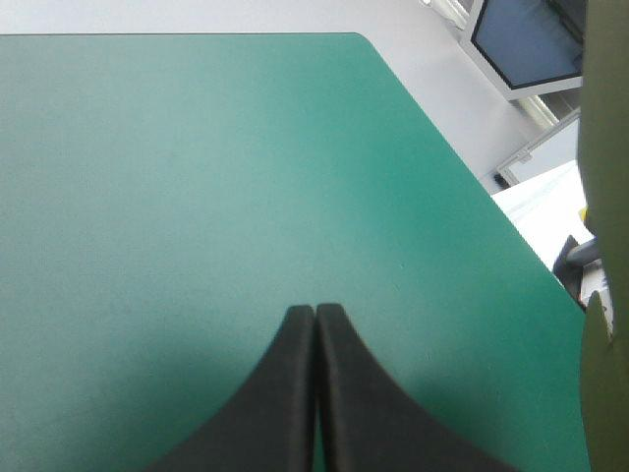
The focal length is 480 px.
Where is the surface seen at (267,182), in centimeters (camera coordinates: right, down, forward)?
(-4.7, -3.2, 53.4)

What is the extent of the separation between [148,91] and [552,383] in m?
0.589

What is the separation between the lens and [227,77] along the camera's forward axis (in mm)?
597

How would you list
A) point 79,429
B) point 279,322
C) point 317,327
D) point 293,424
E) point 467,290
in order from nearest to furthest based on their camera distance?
point 293,424, point 317,327, point 79,429, point 279,322, point 467,290

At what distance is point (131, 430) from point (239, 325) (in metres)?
0.117

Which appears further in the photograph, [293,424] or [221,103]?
[221,103]

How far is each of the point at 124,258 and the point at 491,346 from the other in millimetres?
433

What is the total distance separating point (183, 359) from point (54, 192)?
0.167 m

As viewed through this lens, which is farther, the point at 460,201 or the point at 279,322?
the point at 460,201

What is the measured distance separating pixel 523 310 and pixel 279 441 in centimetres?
68.1

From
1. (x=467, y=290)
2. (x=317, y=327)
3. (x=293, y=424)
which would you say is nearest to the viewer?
(x=293, y=424)

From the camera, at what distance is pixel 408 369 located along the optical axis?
493 millimetres

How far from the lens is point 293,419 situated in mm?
72

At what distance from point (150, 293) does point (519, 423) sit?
0.418 meters

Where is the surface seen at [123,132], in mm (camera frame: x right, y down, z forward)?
(-176, -75, 460)

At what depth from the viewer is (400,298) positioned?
0.547 m

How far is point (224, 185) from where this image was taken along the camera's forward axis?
1.628ft

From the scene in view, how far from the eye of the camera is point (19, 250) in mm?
350

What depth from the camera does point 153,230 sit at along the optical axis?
1.380ft

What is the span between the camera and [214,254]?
0.443 m

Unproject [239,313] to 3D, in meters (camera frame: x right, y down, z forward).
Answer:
(-0.062, 0.089, 0.425)

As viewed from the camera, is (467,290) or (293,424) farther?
(467,290)

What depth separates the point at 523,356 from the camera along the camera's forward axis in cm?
61.2
